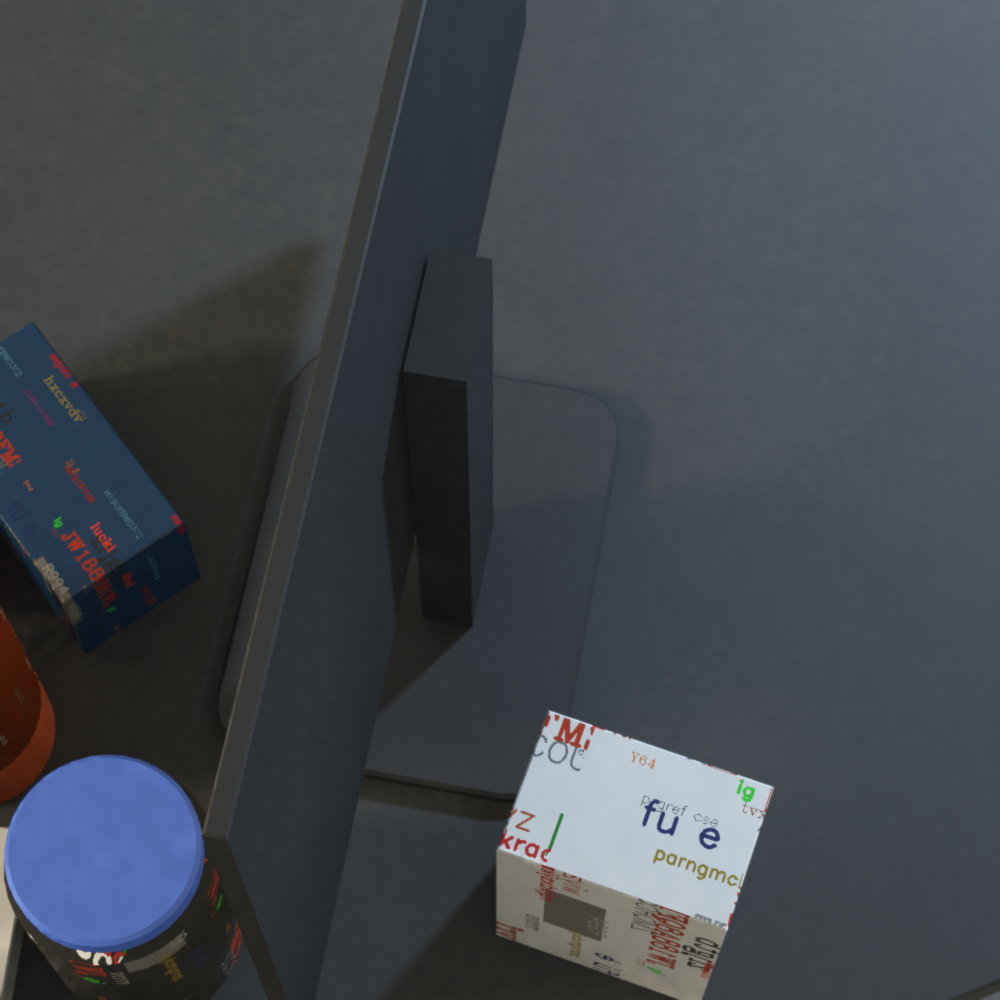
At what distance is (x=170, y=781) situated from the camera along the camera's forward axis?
1.015 meters

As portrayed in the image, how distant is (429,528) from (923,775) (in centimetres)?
27.7

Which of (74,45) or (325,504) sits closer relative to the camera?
(325,504)

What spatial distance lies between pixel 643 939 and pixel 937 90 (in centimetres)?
52.6

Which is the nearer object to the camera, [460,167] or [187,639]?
[460,167]

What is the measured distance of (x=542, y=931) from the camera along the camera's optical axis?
1.101 metres

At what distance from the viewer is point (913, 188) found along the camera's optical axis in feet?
4.265

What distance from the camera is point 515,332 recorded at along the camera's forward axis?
1265 millimetres

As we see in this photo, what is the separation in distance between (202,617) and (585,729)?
0.258 meters

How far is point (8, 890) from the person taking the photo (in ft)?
3.332

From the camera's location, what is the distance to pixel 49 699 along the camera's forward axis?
3.887ft

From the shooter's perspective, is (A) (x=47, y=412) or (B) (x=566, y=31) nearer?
(A) (x=47, y=412)

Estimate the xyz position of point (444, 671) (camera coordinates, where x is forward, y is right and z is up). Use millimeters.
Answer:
(1180, -27, -83)

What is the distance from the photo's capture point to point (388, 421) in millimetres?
937

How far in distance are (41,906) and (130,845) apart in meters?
0.043

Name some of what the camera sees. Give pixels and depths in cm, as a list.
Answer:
- monitor [387,487]: 97.0 cm

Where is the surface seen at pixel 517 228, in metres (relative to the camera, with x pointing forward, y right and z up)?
(1.290, 0.009, 0.144)

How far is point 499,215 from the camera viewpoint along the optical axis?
1293 millimetres
